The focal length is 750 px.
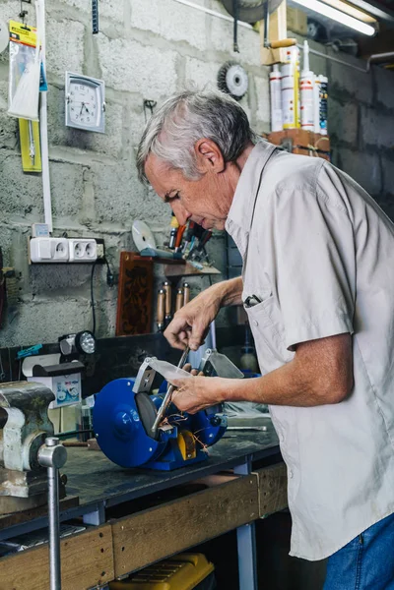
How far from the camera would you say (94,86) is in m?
2.87

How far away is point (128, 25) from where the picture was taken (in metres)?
3.06

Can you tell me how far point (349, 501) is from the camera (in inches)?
58.2

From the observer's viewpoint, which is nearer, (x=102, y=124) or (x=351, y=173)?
(x=102, y=124)

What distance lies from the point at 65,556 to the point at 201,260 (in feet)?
5.52

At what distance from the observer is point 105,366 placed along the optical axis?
2.84 m

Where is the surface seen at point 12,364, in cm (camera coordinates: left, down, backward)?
(62, 23, -252)

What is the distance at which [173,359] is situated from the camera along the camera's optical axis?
317 cm

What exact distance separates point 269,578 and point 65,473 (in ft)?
3.43

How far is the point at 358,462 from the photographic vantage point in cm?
147

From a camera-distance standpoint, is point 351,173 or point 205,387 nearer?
point 205,387

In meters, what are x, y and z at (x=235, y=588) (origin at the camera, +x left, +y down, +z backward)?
(-0.14, 1.08, -2.77)

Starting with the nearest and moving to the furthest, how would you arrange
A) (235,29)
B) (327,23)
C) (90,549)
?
(90,549) → (235,29) → (327,23)

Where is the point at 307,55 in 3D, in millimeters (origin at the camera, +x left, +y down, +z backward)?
(-577, -1249, -3920)

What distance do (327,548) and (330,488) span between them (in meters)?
0.12

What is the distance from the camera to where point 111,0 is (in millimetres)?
2980

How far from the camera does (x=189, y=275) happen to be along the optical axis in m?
3.18

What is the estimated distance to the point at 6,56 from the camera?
8.37 ft

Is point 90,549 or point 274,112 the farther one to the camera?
point 274,112

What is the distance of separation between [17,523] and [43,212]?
1.33 meters

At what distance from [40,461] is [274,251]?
62cm

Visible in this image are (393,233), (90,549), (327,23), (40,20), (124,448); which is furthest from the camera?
(327,23)

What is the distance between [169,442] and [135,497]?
0.74ft
